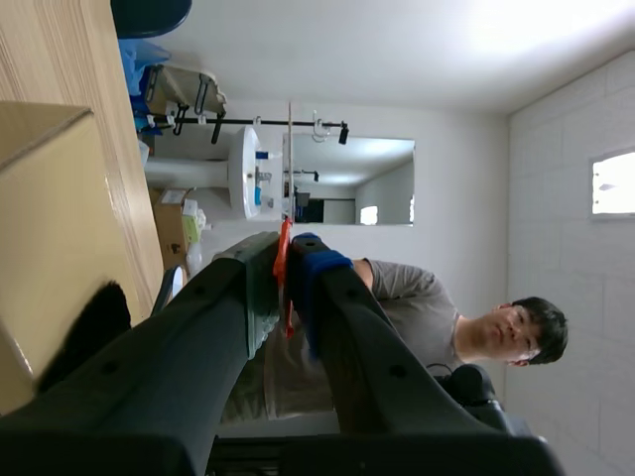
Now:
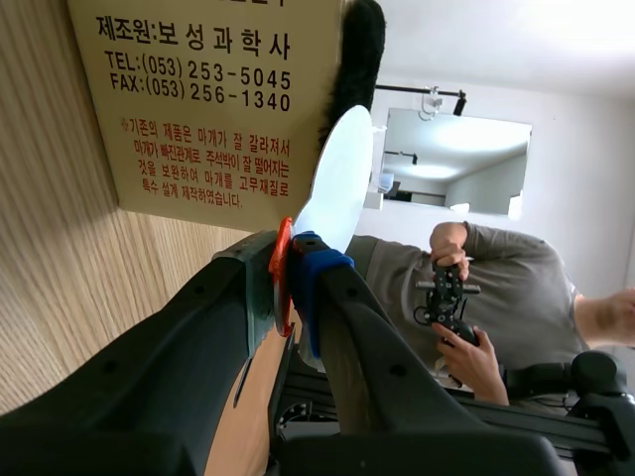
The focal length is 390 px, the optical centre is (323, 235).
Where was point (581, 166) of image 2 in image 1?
[462, 172]
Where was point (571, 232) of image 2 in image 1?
[459, 232]
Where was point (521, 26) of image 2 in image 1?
[392, 56]
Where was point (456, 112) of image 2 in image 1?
[341, 141]
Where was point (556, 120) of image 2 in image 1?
[436, 133]
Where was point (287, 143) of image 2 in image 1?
hidden
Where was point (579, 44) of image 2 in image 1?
[443, 69]
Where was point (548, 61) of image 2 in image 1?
[421, 84]
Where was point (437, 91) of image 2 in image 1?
[320, 124]
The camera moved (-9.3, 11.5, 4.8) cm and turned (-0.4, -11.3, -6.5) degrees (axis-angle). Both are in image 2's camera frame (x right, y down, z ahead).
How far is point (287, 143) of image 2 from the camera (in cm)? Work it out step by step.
In image 1: hidden, so can't triangulate
Estimated depth: about 14.7 cm
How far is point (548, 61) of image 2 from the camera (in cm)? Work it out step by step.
In image 1: (421, 84)
Lens distortion: small
Without the rotation = (421, 84) rotated by (0.4, 11.3, 6.5) degrees = (527, 87)
Shift in y = 87 - 61 = 26 px
Pixels from centre = 87 - 235 = -148 px
Depth = (focal length * move down - pixels from centre * move ahead) / shift = (390 * 11.5 - (-148) * 4.8) / 26 = (4485 - (-710.4)) / 26 = 5195.4 / 26 = 199.8 cm
